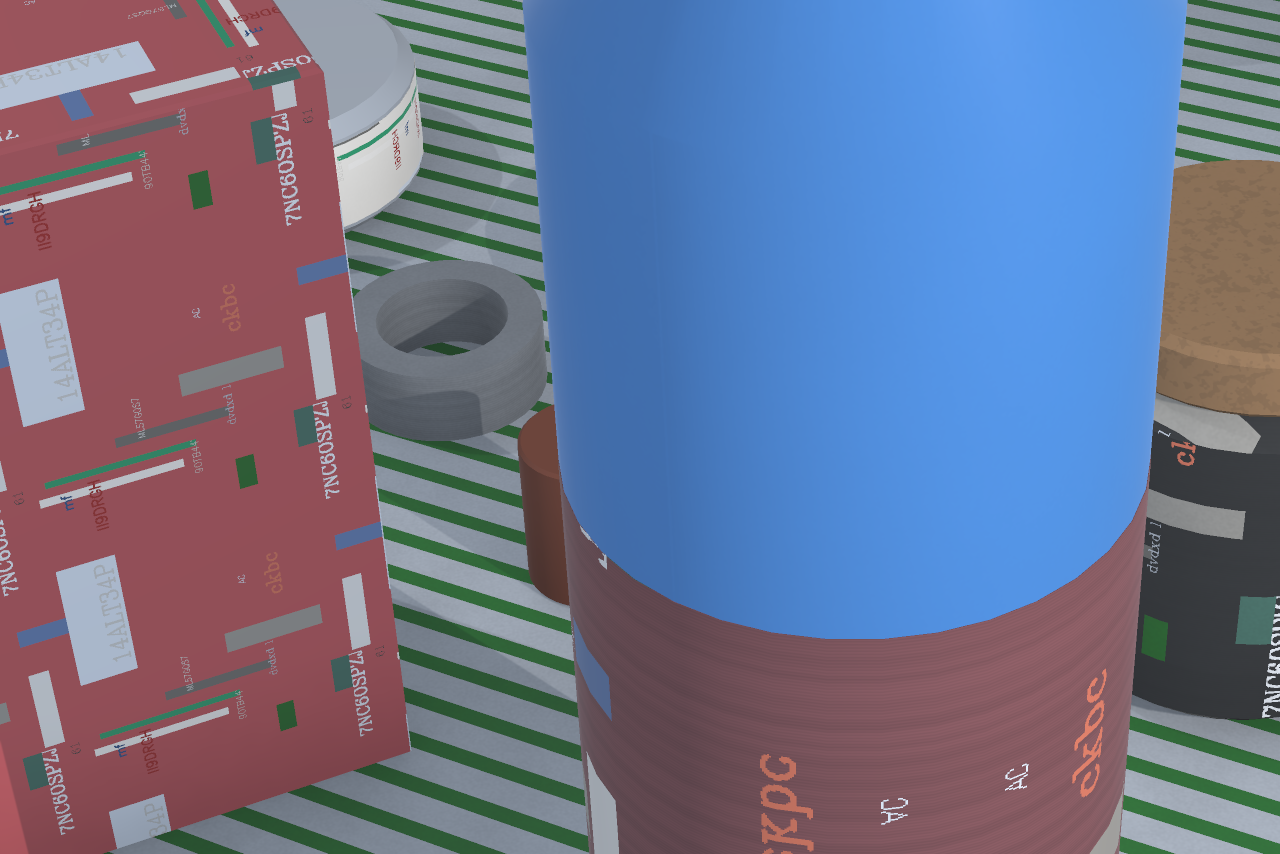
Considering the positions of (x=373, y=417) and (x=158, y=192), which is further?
(x=373, y=417)

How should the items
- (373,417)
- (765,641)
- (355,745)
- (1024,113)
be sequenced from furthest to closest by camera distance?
(373,417) → (355,745) → (765,641) → (1024,113)

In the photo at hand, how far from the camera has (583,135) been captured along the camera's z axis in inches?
14.59

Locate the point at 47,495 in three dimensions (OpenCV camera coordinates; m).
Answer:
(-0.109, 0.013, 0.532)

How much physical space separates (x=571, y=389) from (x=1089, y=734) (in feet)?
0.313

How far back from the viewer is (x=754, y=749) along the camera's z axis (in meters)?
0.416

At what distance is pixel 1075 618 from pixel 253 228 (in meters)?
0.180

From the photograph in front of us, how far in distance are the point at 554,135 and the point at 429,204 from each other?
1.298 ft

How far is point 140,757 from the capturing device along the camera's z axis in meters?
0.576

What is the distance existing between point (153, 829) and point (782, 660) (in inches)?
8.88

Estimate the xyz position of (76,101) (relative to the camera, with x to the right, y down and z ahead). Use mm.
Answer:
(-97, -56, 500)

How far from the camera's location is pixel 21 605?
0.543 meters

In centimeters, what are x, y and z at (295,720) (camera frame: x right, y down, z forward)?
(-7.0, 6.0, 58.8)

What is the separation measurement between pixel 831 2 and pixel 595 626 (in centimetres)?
11.8

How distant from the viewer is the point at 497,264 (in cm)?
74.8

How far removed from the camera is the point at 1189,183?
1.939 ft

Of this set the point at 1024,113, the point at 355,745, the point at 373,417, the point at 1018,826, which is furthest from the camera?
the point at 373,417

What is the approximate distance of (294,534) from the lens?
561 mm

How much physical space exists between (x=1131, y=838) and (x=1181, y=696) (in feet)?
0.112

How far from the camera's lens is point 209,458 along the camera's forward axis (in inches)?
21.34

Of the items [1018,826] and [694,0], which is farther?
[1018,826]

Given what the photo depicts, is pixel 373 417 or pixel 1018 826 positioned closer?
pixel 1018 826

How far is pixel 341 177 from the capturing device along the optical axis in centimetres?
74.7
